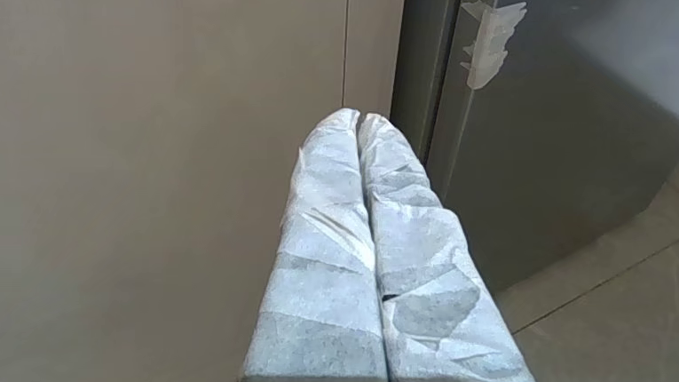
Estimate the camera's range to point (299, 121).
About 64.0 cm.
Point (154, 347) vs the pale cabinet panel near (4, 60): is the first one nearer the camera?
No.
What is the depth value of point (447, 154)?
About 70.3 cm.
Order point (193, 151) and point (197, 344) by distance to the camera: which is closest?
Point (193, 151).
